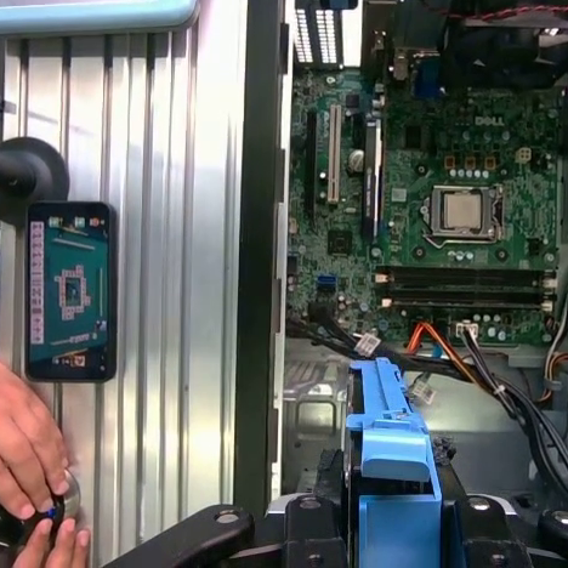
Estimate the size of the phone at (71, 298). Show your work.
Physical size ≈ 16.5 cm
Endpoints: (71, 202), (71, 381)
Size in pixels = 381 - 202 = 179 px
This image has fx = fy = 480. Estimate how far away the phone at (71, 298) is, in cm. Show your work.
Depth = focal length · physical size / size in pixels = 480 · 16.5 / 179 = 44.2 cm
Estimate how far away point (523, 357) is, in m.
0.44
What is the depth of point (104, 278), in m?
0.44
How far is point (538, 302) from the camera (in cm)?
42.5
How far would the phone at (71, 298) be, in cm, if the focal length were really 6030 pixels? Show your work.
Depth = focal length · physical size / size in pixels = 6030 · 16.5 / 179 = 555.8 cm
